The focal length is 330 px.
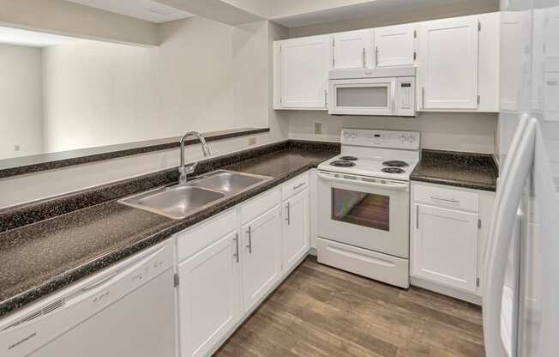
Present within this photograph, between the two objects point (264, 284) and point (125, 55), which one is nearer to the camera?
point (264, 284)

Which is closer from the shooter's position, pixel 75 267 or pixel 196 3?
pixel 75 267

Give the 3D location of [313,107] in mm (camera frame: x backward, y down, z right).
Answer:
(-3098, -673, 322)

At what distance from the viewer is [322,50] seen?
2.96 metres

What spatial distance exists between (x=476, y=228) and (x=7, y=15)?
4.81 meters

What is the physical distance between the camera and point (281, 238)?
245 centimetres

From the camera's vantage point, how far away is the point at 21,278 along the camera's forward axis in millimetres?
1005

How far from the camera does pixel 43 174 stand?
155cm

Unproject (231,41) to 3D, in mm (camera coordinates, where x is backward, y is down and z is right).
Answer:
(-3547, -1490, -519)

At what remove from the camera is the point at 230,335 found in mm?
2018

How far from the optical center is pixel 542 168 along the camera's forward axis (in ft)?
1.91

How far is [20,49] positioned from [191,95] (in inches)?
187

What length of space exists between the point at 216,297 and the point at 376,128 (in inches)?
86.3

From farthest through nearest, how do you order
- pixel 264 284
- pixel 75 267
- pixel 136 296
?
pixel 264 284 > pixel 136 296 > pixel 75 267

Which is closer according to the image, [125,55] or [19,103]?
[125,55]

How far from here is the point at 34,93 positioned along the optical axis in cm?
664

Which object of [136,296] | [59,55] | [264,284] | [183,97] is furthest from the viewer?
[59,55]

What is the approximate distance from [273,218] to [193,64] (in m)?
2.85

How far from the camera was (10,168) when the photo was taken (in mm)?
1426

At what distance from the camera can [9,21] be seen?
3418 mm

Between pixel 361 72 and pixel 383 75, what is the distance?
7.6 inches

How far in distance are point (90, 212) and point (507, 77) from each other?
197 cm

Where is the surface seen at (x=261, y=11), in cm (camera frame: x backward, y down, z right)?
(-304, -156, -17)
